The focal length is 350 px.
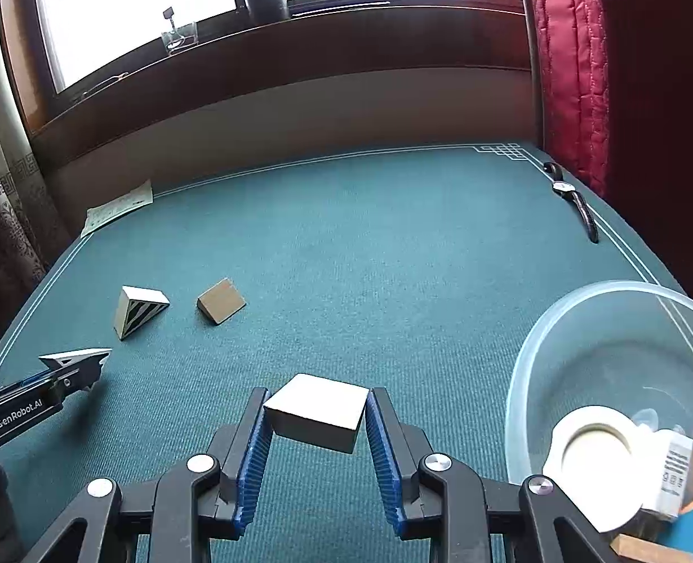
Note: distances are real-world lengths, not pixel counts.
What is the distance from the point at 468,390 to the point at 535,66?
0.502 metres

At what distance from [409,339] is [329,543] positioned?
13.6 centimetres

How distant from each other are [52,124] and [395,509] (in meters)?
0.864

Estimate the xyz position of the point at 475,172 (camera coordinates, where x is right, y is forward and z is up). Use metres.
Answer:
(0.168, 0.414, 0.143)

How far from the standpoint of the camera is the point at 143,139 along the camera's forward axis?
1.774 feet

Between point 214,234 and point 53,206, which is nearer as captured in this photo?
point 214,234

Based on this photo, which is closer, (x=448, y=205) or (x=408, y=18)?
(x=448, y=205)

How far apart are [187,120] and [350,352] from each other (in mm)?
538

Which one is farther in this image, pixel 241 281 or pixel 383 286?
pixel 241 281

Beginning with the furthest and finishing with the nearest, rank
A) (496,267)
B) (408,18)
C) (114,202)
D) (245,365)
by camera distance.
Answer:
1. (114,202)
2. (408,18)
3. (496,267)
4. (245,365)

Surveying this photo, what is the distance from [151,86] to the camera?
0.486 metres

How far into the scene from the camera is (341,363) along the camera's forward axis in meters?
0.215

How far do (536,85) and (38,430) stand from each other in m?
0.741

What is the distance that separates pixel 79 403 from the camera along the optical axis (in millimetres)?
207

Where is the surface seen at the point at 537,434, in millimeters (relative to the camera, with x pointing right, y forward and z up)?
(102, 150, -78)

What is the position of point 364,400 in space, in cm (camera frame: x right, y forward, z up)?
(0.6, 11.5, -4.1)

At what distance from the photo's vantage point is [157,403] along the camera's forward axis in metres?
0.204

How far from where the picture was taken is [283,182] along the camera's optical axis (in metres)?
0.460

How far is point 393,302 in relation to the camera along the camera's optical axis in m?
0.252

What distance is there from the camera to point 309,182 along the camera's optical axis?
0.447 meters

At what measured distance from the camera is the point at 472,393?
0.607 ft

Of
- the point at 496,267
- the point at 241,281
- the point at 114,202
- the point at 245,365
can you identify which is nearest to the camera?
the point at 245,365

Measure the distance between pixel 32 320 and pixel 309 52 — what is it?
0.569 metres
